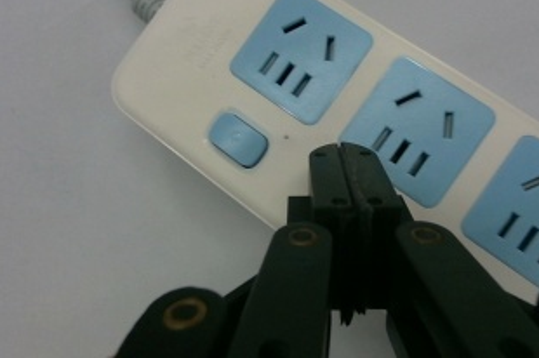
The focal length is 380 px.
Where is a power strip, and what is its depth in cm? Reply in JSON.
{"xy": [392, 127], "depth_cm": 11.1}
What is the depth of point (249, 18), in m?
0.121
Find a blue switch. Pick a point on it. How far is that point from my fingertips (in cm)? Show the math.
Where the fingertips would meet: pixel (341, 174), depth ≈ 11.4 cm
Blue switch: pixel (239, 139), depth ≈ 11.5 cm
Ahead = object depth − fingertip depth = 11.5 − 11.4 = 0.1 cm
Right of the fingertips ≈ -3.1 cm
Down from the fingertips ≈ -1.0 cm
Total distance = √(ahead² + right² + down²) = √(0.1² + (-3.1)² + (-1.0)²) = 3.3 cm
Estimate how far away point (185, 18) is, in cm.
12.4
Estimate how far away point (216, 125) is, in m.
0.116
